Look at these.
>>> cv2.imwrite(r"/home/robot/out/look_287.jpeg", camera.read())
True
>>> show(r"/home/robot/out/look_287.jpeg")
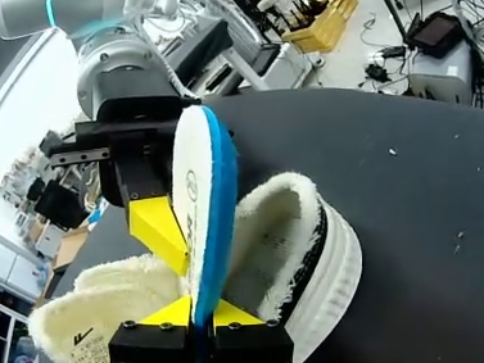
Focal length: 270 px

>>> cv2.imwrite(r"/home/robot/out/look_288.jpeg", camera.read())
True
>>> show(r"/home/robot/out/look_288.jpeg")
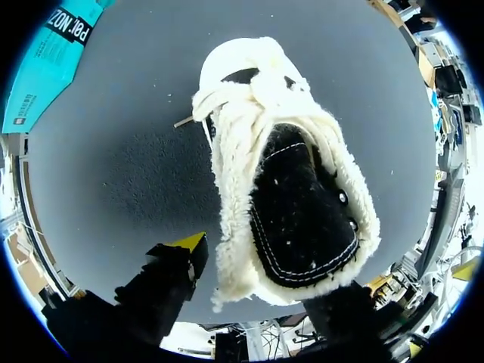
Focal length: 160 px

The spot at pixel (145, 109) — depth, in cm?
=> 13.5 cm
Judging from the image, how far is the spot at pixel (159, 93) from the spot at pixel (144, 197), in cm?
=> 11.3 cm
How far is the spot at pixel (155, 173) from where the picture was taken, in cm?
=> 14.7 cm
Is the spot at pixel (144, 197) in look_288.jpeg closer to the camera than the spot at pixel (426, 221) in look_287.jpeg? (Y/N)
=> N
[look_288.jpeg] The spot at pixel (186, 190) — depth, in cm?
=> 15.2 cm
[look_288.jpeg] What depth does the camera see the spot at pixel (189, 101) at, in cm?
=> 13.8 cm
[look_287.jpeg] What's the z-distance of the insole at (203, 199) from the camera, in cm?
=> 9.2 cm
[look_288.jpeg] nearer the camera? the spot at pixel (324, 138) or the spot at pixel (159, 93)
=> the spot at pixel (324, 138)
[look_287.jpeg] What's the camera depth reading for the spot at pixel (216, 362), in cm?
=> 6.8 cm
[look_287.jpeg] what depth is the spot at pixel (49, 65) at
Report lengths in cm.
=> 331.2 cm
